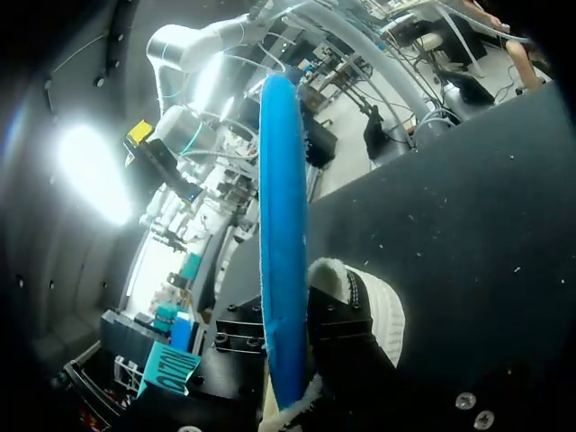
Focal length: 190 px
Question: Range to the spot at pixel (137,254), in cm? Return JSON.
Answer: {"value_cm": 377}

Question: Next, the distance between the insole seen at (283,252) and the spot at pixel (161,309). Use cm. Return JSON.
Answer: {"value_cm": 194}

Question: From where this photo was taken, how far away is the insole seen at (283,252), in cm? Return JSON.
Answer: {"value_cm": 6}

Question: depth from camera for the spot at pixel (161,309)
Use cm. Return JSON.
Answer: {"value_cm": 132}

